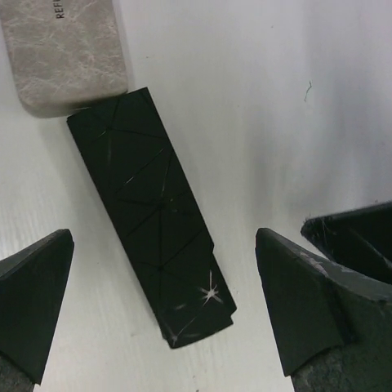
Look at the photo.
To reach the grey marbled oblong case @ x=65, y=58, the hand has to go left.
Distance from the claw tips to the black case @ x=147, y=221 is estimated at 4.9 cm.
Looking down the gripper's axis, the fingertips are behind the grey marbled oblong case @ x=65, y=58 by 9.9 cm.
